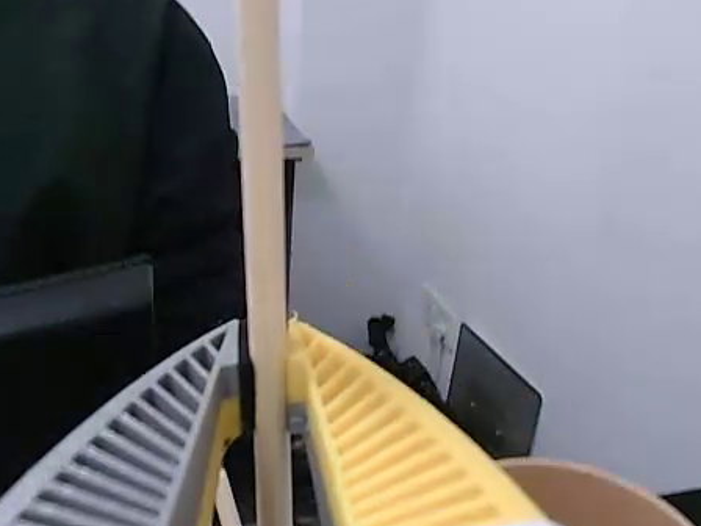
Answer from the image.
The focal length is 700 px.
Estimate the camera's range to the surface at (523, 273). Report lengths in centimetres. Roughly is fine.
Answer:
roughly 106 cm
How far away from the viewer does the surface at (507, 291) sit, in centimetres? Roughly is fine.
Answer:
roughly 109 cm
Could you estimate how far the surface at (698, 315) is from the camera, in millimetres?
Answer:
roughly 788 mm
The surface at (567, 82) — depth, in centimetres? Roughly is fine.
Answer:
roughly 92 cm
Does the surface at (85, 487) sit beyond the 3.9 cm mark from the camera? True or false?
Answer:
true
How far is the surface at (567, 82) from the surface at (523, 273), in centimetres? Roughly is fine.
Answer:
roughly 28 cm
